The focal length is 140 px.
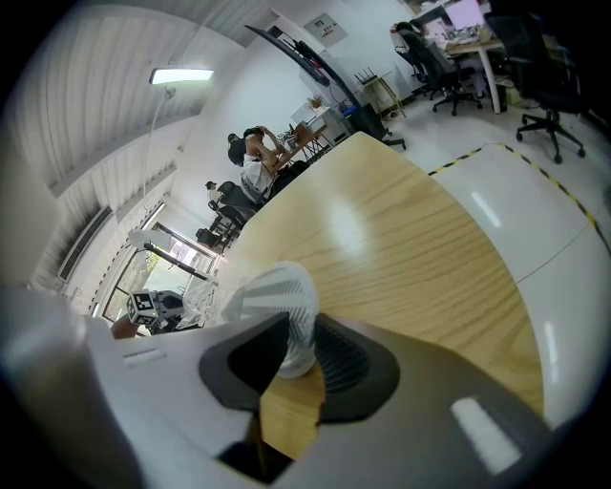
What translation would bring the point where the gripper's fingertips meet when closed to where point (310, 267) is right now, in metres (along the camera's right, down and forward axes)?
(0.016, -0.018, 0.088)

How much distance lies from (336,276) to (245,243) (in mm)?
403

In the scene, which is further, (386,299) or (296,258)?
(296,258)

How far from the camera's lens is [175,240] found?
13.325 ft

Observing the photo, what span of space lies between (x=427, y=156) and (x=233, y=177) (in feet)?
12.66

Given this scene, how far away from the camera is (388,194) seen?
16.6 centimetres

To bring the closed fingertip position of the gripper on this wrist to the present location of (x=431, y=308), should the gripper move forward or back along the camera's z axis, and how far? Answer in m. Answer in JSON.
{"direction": "back", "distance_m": 0.028}

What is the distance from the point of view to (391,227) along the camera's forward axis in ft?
0.46

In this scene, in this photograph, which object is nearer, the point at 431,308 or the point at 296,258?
the point at 431,308

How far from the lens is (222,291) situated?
401mm

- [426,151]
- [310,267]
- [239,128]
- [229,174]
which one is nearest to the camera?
[310,267]

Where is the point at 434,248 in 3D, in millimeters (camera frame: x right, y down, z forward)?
(111, 6, 98)

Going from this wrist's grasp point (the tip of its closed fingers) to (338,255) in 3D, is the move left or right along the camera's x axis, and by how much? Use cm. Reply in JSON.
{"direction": "right", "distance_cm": 4.9}

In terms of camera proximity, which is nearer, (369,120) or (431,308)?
(431,308)

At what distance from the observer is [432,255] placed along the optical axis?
97 millimetres

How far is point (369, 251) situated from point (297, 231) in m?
0.16

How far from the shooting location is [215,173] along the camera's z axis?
3.25 meters

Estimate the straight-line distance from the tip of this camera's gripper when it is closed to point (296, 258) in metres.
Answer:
0.13

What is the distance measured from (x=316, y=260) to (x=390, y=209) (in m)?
0.11

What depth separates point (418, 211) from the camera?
125 mm

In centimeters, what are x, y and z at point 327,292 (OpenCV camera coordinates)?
(2.6, 5.6, 15.3)

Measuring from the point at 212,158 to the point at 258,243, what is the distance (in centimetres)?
395.0

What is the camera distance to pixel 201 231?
4138 mm

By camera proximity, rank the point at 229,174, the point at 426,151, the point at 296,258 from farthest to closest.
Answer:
the point at 229,174 → the point at 426,151 → the point at 296,258

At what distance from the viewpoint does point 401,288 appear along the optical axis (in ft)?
0.34

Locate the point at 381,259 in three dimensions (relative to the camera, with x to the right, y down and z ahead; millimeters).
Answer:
(75, 17, 131)

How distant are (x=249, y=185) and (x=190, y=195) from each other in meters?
3.84
